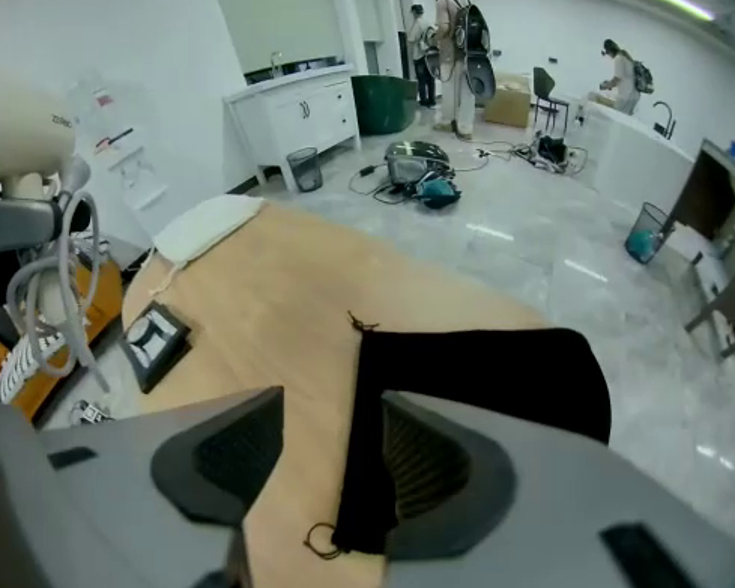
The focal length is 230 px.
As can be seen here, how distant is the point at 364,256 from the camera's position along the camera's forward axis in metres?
0.376

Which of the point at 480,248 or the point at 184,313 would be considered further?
the point at 480,248

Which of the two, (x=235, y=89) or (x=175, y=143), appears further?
(x=235, y=89)

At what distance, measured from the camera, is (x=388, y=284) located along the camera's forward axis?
333mm

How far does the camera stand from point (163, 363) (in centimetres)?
24.9

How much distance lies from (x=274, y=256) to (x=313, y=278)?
11.0cm

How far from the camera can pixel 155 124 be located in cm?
82.4

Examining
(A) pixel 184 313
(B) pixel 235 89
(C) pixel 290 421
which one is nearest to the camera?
(C) pixel 290 421

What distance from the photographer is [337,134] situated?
1.640m

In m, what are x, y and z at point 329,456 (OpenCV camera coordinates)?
(-0.034, 0.166, 0.203)

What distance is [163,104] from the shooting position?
0.795m

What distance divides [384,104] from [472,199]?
4.926 ft

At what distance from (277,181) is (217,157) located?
529 mm

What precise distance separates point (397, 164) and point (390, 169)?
7.9cm

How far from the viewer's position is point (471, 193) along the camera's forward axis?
124.2cm

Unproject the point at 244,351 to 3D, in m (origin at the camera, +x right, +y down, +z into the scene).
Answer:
(-0.168, 0.081, 0.282)

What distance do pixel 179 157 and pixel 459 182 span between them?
73.66 inches

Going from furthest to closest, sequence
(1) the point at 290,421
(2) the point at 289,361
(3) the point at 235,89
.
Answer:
(3) the point at 235,89 > (2) the point at 289,361 > (1) the point at 290,421

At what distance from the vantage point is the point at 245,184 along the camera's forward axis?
5.259 ft

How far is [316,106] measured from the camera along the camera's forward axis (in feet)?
4.402

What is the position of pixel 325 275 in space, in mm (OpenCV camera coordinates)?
(-67, -29, 356)

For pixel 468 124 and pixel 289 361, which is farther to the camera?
pixel 468 124

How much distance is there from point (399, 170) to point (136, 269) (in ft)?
6.153
